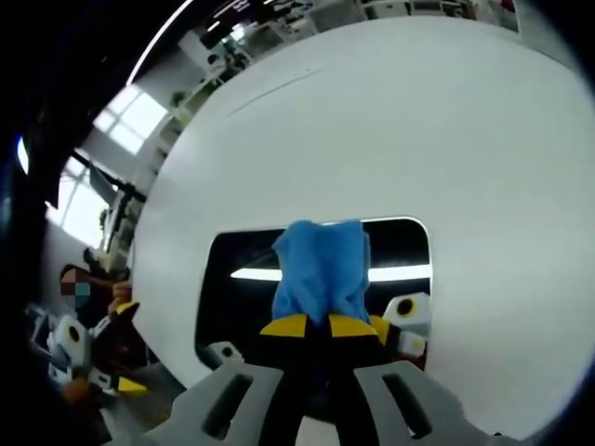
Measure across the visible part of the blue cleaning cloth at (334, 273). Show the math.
Physical span ≈ 5.2 cm
Endpoints: (283, 273), (366, 273)
Apparent span = 366 - 283 = 83 px
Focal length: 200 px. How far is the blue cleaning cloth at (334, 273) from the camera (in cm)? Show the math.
Depth = focal length · physical span / apparent span = 200 · 5.2 / 83 = 12.5 cm
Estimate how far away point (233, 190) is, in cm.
26.0
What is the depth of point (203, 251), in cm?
24.2
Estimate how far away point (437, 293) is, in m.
0.11
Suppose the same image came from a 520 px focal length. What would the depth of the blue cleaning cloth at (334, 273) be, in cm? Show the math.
Depth = focal length · physical span / apparent span = 520 · 5.2 / 83 = 32.6 cm
